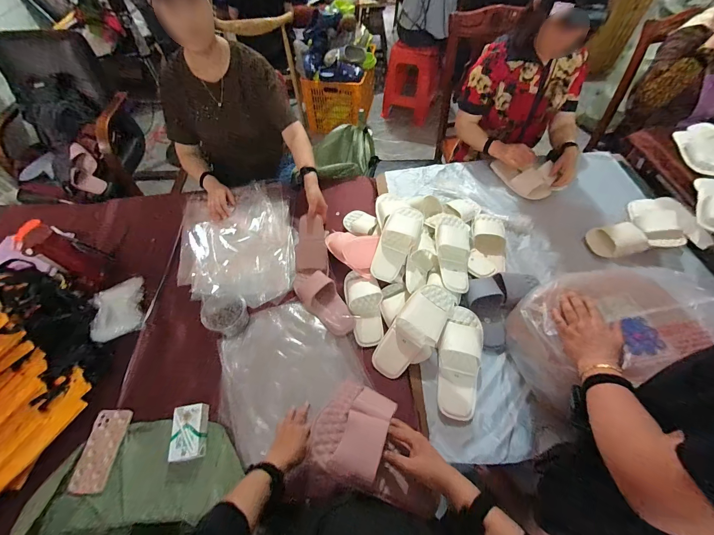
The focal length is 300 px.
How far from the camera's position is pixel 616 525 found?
64.7cm

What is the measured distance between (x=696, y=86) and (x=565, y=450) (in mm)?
1304

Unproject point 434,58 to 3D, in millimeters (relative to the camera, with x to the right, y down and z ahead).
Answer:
(492, -1329, 1908)

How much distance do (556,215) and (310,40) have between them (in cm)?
175.2

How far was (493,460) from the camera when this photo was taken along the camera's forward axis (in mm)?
656

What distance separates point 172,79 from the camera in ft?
3.205

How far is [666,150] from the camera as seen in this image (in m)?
0.953

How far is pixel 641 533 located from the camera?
60.8 cm

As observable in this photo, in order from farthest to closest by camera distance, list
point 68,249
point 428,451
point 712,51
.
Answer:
point 712,51 → point 68,249 → point 428,451

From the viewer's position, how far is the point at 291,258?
91.7 cm

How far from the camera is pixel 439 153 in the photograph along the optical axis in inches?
63.11

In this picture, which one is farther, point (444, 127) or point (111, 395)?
point (444, 127)

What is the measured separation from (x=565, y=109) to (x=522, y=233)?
1.682 feet

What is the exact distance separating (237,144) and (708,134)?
1514mm

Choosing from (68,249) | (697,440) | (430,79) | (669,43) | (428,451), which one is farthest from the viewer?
(430,79)

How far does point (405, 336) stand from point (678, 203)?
93.8 centimetres

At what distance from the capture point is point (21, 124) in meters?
1.423

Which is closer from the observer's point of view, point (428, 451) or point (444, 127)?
point (428, 451)

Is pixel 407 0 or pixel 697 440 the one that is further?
pixel 407 0

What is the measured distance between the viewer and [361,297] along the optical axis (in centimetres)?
84.8

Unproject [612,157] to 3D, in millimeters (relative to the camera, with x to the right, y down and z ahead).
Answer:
(933, -402, 1098)

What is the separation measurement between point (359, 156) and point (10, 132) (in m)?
1.638

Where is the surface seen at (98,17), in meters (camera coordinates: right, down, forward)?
(-1.648, -1.597, 1.917)
